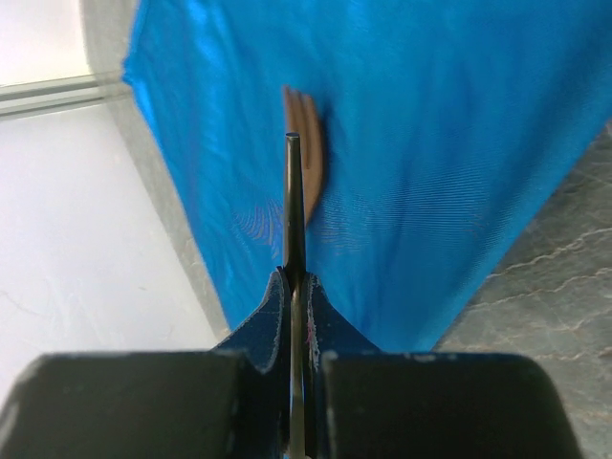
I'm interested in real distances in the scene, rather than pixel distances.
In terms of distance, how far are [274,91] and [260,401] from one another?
144mm

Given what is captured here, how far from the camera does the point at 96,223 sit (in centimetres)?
48.7

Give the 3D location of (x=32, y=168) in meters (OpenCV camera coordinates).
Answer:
(-0.346, -0.079, 0.471)

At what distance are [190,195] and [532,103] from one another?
27.0 cm

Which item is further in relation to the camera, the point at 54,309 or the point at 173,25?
the point at 54,309

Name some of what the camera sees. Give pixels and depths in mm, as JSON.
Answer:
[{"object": "fork", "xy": [311, 153], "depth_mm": 156}, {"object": "dark metallic utensil", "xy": [293, 201], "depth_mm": 129}]

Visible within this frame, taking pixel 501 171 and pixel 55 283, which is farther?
pixel 55 283

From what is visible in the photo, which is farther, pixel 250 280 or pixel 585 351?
pixel 250 280

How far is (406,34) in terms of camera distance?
0.336 feet

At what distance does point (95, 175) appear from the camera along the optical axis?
19.66 inches

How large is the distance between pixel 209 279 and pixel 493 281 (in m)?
0.301

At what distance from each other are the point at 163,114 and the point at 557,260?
0.936 ft

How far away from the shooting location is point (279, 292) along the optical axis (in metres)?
0.120

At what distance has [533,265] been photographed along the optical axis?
0.332ft

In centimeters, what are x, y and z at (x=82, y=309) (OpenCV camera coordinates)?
(-27.4, 9.8, 45.8)

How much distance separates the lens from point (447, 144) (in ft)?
0.340

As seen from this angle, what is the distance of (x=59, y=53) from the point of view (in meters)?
0.452

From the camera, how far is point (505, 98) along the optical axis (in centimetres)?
8.6
